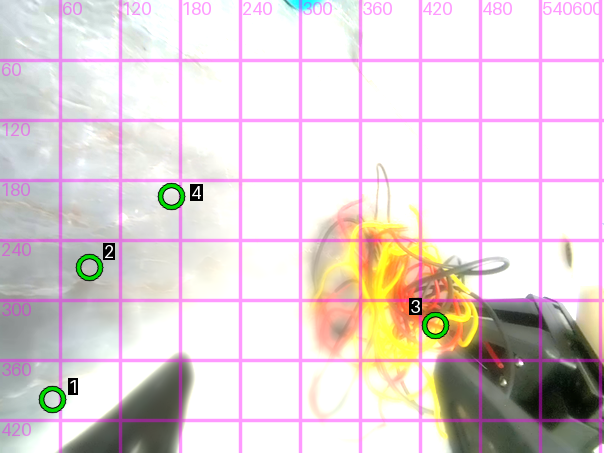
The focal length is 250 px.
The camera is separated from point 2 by 12 cm.
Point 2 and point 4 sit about 5 cm from each other.
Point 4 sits 15 cm from the camera.
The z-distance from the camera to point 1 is 11 cm.
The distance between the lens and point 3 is 17 cm.
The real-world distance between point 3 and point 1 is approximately 20 cm.
